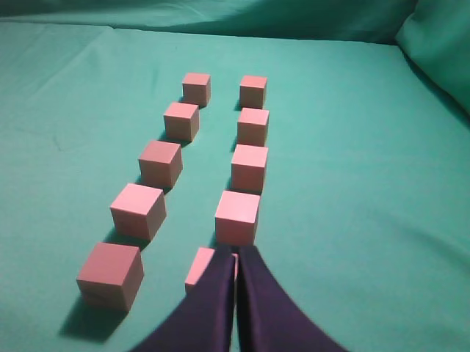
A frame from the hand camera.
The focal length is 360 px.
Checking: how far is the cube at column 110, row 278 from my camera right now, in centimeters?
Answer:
21.9 cm.
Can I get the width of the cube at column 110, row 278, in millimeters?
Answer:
41 mm.
